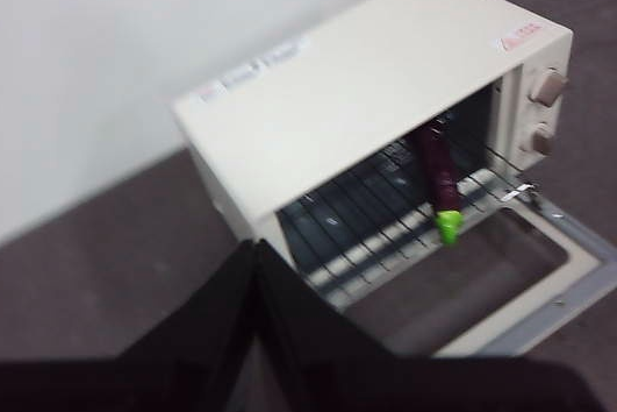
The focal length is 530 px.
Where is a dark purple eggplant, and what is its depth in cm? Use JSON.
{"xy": [437, 167], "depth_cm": 55.0}
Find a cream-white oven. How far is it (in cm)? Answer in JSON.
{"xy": [361, 86], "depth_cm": 52.8}
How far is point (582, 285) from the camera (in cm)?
49.4
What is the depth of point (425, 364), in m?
0.056
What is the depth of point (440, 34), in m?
0.553
